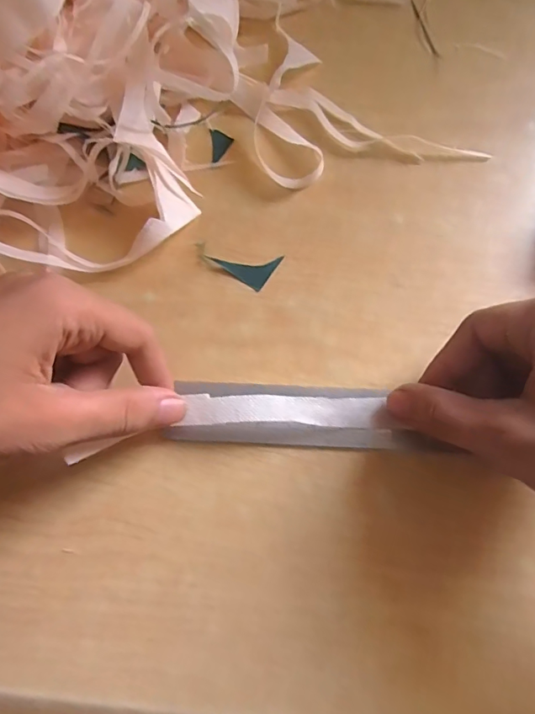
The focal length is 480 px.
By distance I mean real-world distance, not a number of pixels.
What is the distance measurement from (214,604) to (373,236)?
7.88 inches

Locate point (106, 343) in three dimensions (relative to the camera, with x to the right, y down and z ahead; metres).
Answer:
(-0.066, -0.005, 0.199)

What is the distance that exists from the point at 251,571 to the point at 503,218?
0.23 metres

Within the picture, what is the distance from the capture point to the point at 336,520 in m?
0.23

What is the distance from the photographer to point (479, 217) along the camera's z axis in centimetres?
26.5

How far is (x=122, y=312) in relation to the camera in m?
0.20

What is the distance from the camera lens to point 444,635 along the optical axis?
21.4 cm

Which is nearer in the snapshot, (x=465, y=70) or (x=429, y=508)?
(x=429, y=508)

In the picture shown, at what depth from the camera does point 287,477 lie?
9.11 inches

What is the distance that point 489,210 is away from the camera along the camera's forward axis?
267mm

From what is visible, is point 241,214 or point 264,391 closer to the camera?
point 264,391

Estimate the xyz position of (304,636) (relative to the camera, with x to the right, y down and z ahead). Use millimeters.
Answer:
(17, 124, 215)

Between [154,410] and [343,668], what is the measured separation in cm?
14.0

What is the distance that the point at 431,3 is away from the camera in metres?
0.30

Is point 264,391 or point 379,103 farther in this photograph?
point 379,103

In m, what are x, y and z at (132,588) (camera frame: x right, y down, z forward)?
(-0.061, 0.106, 0.221)

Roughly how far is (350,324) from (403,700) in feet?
0.56

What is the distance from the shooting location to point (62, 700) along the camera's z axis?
0.21 m

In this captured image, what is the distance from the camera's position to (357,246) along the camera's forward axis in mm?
263

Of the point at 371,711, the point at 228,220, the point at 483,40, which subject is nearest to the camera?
the point at 371,711

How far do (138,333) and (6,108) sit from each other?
129mm

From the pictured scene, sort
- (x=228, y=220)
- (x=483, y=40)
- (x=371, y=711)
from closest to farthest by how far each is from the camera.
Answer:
(x=371, y=711)
(x=228, y=220)
(x=483, y=40)

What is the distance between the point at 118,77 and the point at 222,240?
0.326ft
